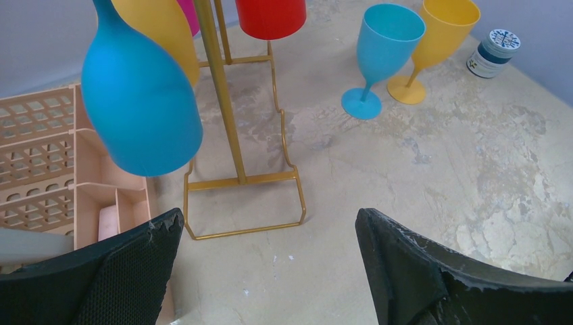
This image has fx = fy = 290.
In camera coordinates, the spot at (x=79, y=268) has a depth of 7.4 cm.
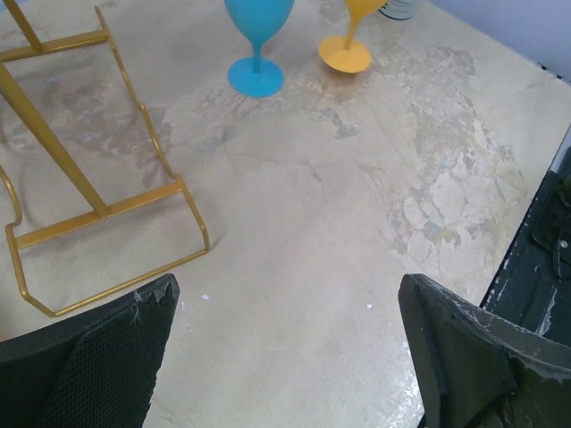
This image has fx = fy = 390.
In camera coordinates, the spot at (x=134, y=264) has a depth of 38.8 cm.
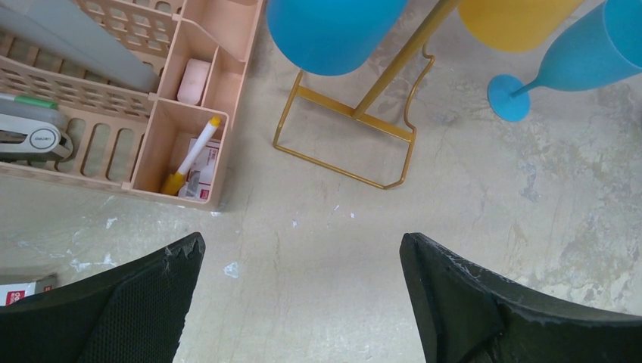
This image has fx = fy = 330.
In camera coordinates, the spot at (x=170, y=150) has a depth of 34.6 cm.
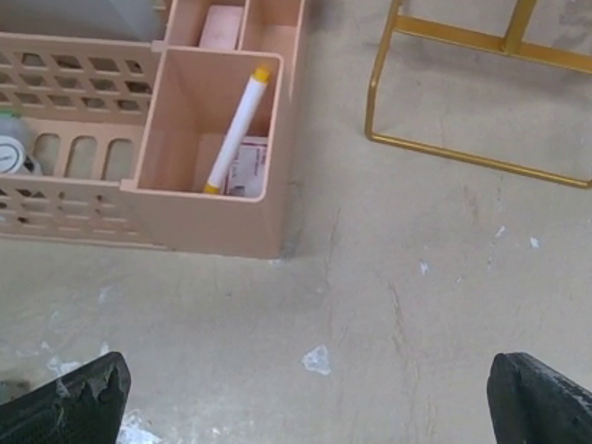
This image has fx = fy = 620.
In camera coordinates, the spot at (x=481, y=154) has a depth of 39.6 cm.
